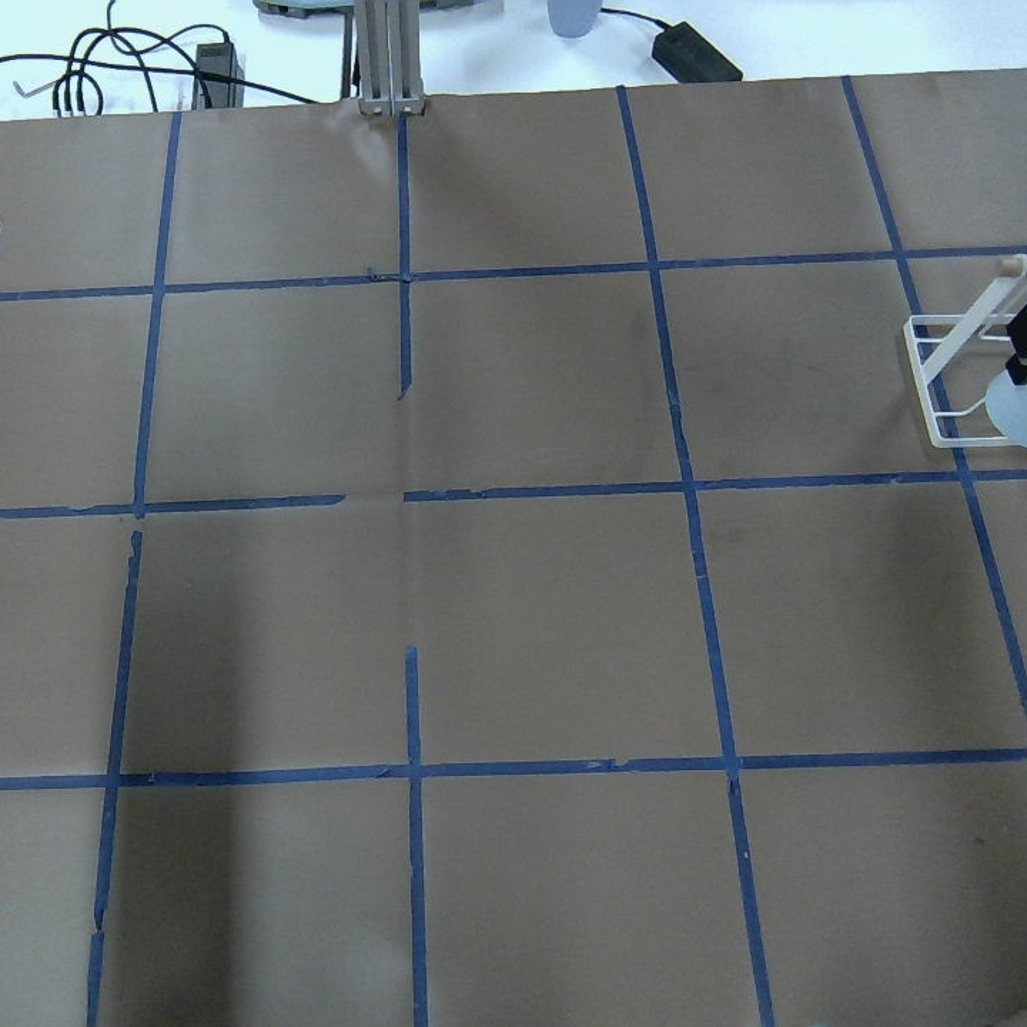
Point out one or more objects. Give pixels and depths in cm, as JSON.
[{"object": "blue cup on desk", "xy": [572, 19], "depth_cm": 118.8}, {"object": "aluminium frame post", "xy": [390, 63], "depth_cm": 100.3}, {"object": "black cable bundle", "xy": [97, 49], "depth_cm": 123.0}]
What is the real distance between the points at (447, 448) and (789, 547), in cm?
30.5
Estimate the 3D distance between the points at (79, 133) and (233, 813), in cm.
75.1
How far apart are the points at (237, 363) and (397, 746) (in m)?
0.395
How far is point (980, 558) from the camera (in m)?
0.833
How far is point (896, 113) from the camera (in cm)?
103.7
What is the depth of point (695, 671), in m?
0.805
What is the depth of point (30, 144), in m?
1.088
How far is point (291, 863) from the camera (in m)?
0.764
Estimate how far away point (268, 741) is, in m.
0.800
